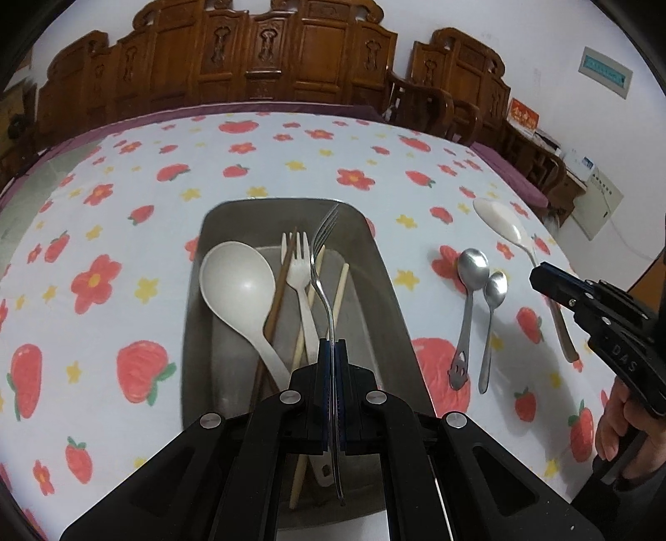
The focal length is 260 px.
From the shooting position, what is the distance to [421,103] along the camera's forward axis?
71.1 centimetres

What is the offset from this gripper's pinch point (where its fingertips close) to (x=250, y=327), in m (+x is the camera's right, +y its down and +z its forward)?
(-0.054, -0.006, 0.030)

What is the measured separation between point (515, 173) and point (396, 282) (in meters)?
1.213

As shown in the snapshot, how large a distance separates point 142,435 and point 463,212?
455mm

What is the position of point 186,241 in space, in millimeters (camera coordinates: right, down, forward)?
(-142, -40, 218)

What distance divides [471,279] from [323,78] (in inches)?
45.22

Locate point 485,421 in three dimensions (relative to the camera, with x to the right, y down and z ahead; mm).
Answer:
(127, 115, 161)

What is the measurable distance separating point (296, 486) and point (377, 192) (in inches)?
12.96

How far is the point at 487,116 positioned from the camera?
107.3cm

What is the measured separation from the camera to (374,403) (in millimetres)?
75

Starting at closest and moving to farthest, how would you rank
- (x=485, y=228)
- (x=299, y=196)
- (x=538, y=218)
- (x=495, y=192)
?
(x=299, y=196)
(x=485, y=228)
(x=495, y=192)
(x=538, y=218)

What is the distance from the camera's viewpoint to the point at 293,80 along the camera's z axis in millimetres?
876

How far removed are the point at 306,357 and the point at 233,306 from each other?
6.0 cm

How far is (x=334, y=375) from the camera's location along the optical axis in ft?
0.323

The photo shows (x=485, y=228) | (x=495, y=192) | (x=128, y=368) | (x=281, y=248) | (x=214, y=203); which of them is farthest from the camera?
(x=495, y=192)

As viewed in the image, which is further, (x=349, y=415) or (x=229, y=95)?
(x=229, y=95)

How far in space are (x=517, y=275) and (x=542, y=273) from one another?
17.9 centimetres

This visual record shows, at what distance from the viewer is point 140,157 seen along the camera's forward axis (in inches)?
12.12

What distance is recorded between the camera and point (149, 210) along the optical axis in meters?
0.236

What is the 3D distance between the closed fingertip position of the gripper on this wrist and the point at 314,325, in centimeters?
4.9

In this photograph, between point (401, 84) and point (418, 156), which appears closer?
point (418, 156)

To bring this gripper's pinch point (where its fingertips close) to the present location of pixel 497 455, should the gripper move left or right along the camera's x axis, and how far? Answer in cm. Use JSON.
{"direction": "right", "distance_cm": 4.5}

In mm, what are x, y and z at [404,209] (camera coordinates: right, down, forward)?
(93, -94, 312)

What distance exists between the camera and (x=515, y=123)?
3.562 ft

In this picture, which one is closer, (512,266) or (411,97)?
(512,266)

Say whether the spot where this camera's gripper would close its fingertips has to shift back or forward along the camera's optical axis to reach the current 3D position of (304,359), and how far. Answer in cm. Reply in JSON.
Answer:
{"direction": "forward", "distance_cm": 4.0}

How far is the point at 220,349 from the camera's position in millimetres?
163
